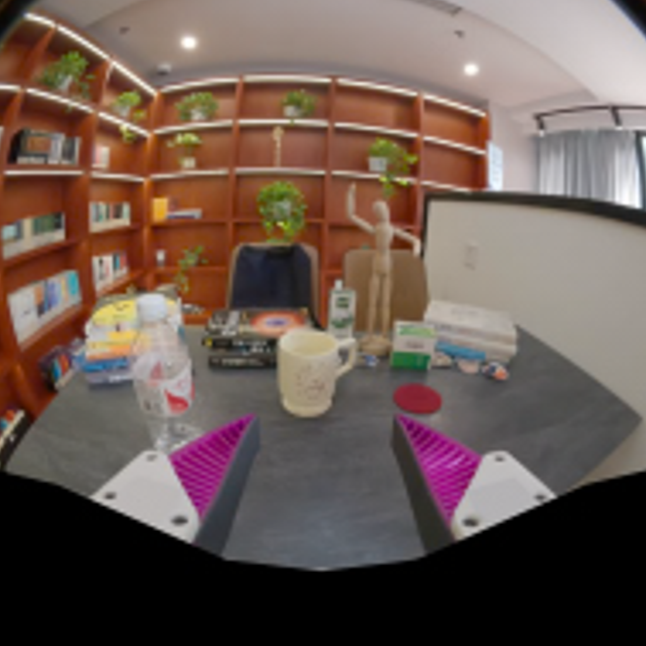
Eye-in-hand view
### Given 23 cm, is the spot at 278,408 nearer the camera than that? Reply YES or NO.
NO.

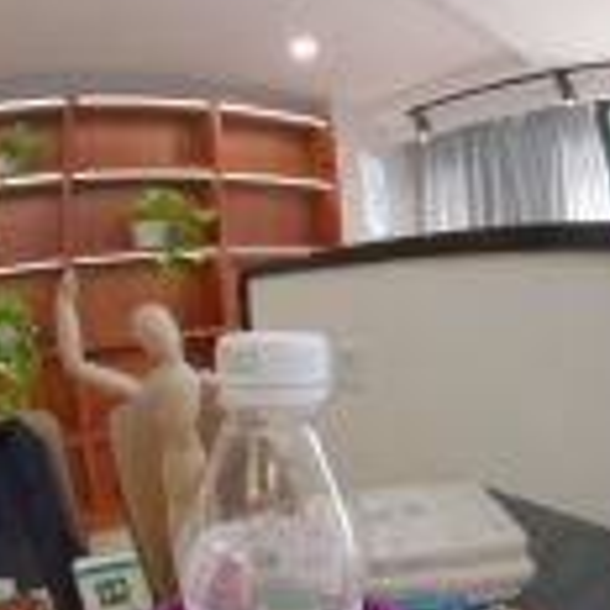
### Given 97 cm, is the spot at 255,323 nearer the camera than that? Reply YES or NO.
NO.

